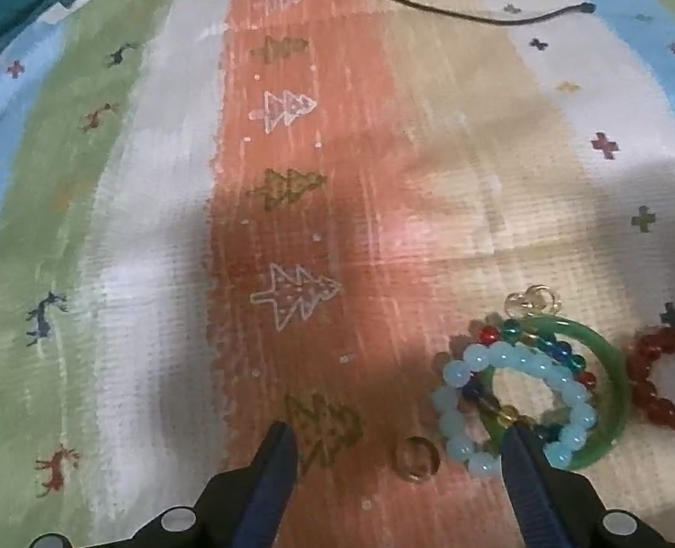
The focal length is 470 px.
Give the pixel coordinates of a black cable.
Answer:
(468, 17)

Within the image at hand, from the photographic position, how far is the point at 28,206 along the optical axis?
0.881 feet

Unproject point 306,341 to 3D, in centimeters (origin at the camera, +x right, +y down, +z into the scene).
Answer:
(-1.4, 2.9, 20.5)

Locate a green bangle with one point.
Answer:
(615, 384)

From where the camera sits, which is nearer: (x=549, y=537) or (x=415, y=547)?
(x=549, y=537)

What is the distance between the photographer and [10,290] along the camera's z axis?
23.7cm

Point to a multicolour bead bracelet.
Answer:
(550,342)

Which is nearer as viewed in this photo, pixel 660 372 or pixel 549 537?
pixel 549 537

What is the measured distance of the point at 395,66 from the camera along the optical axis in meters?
0.290

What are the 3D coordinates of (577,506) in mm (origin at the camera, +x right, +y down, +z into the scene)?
(44, 44, 72)

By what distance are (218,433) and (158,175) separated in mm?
155

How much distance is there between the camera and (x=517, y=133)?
25.2cm

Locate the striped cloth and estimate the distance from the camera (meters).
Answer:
(315, 198), 0.240 meters

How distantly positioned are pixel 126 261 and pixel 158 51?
0.201 metres

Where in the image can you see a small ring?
(417, 460)

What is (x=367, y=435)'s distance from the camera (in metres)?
0.182

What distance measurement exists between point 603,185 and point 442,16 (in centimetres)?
18.7

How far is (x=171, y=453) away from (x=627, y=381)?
20.9 cm

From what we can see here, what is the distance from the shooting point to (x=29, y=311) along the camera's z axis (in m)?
0.226

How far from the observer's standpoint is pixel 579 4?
1.067 ft

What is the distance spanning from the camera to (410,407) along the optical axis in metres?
0.187

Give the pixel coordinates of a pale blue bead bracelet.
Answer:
(452, 384)

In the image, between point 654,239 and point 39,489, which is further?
point 654,239
